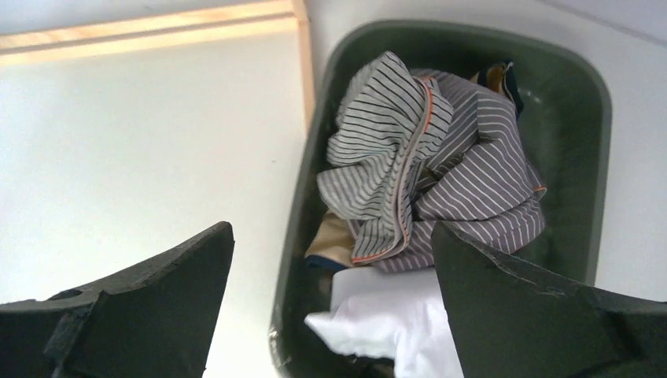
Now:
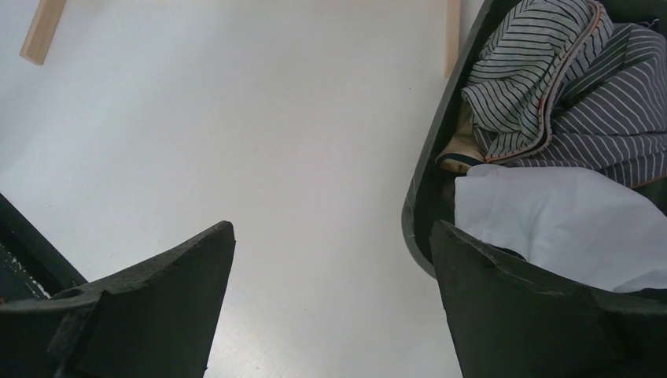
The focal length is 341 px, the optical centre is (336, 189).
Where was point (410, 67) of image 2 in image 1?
[270, 135]
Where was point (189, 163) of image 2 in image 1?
[44, 290]
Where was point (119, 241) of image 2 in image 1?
out of view
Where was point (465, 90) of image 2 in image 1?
[318, 179]
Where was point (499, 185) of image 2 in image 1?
[349, 325]
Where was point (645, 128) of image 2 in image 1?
[501, 210]
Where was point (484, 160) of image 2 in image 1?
[349, 261]
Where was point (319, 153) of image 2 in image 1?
hidden
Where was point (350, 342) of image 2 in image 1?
out of view
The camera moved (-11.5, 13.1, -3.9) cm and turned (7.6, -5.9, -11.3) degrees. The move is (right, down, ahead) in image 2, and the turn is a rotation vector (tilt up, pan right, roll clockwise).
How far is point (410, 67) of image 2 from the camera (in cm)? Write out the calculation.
Same point in image 1: (270, 135)
Lens distortion: small
With the camera's turn undone = (270, 135) rotated by (-7.6, 5.9, 11.3) degrees = (313, 173)
Shift in y = 173 - 67 = 106 px
Pixels from centre = 173 - 189 = -16 px
Depth = (focal length * move down - pixels from centre * move ahead) / shift = (341 * 13.1 - (-16) * (-3.9)) / 106 = (4467.1 - 62.4) / 106 = 4404.7 / 106 = 41.6 cm
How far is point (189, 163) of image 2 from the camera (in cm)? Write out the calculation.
Same point in image 1: (44, 290)
Lens distortion: small
With the camera's turn undone = (44, 290) rotated by (-7.6, 5.9, 11.3) degrees = (74, 276)
Shift in x = 74 - 189 = -115 px
Pixels from centre = 74 - 336 = -262 px
Depth = (focal length * move right - pixels from centre * move ahead) / shift = (341 * (-11.5) - (-262) * (-3.9)) / (-115) = (-3921.5 - 1021.8) / (-115) = -4943.3 / (-115) = 43.0 cm
